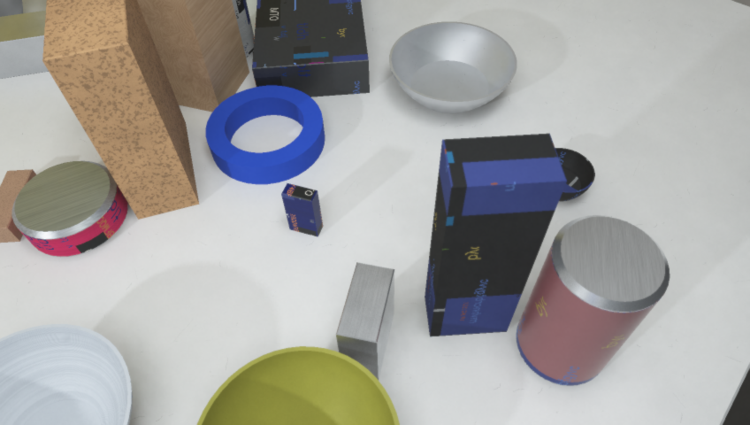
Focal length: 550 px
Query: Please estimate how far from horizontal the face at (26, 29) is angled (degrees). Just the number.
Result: 0
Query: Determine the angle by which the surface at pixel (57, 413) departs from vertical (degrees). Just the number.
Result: 90
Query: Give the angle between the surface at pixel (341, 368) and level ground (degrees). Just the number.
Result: 69
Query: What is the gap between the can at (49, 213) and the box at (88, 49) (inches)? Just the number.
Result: 0.3
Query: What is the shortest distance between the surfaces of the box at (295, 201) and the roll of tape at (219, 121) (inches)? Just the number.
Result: 1.9
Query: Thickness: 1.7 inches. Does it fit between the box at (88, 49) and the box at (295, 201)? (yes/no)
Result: yes
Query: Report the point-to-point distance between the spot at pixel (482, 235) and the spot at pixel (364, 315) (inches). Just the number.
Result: 3.8
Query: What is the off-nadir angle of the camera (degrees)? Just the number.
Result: 37
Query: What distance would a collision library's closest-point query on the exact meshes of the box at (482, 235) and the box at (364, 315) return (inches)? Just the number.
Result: 1.0
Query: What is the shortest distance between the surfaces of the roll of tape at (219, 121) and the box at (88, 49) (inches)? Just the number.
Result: 0.8
